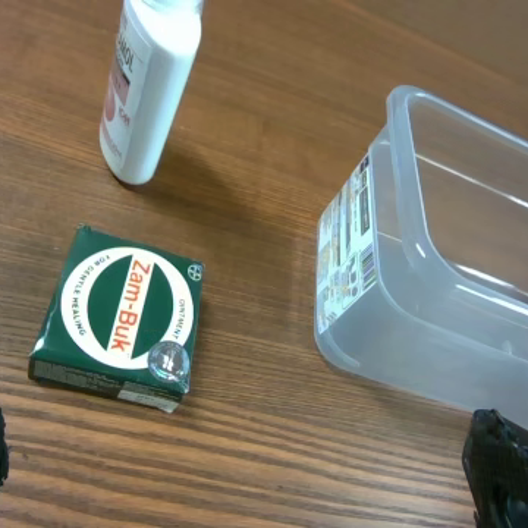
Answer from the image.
1. Suppose the small white bottle located at (x=135, y=97) gets bumped leftward in the photo. Does that move it toward the centre?
no
2. If someone looks at this photo as it is, which side, left or right, should they search for the green Zam-Buk box located at (x=115, y=343)?
left
